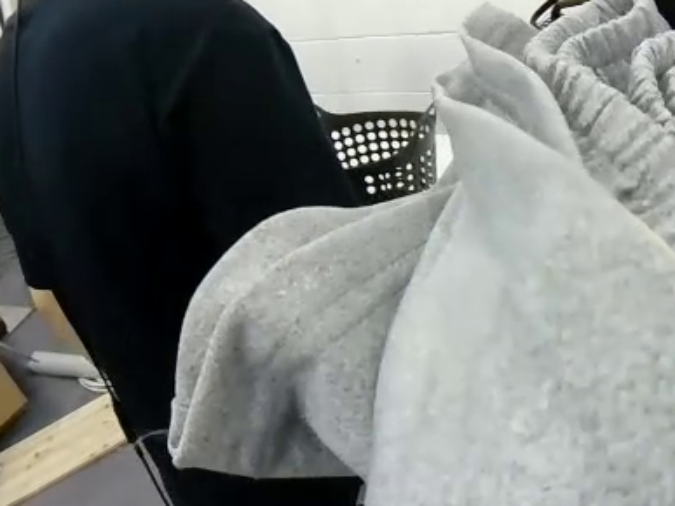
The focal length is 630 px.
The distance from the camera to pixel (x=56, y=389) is 224.8 cm.
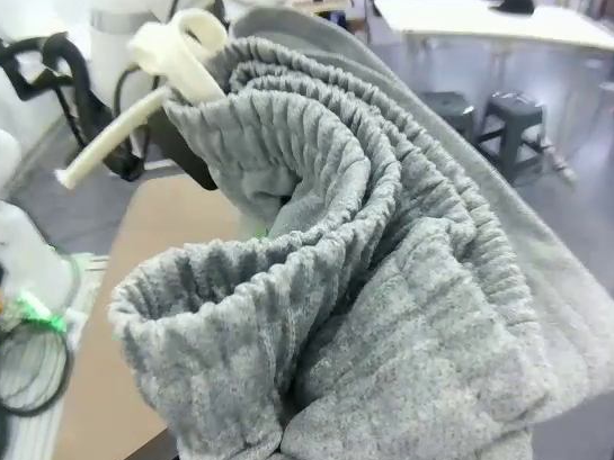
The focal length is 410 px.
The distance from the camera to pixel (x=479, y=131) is 205.4 cm.
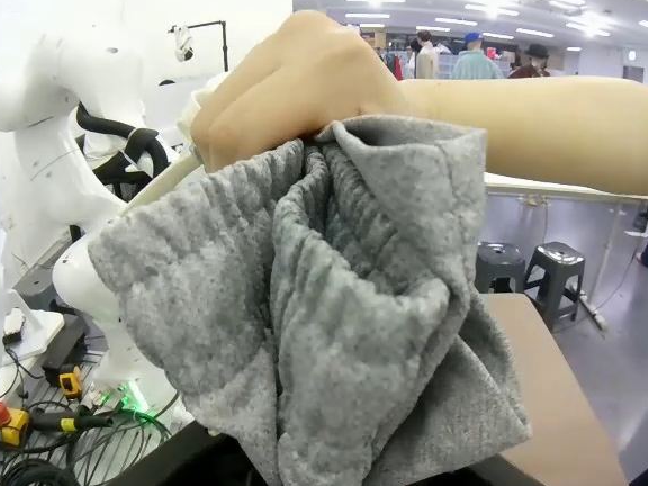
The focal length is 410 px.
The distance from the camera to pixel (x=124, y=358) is 69.6 cm.
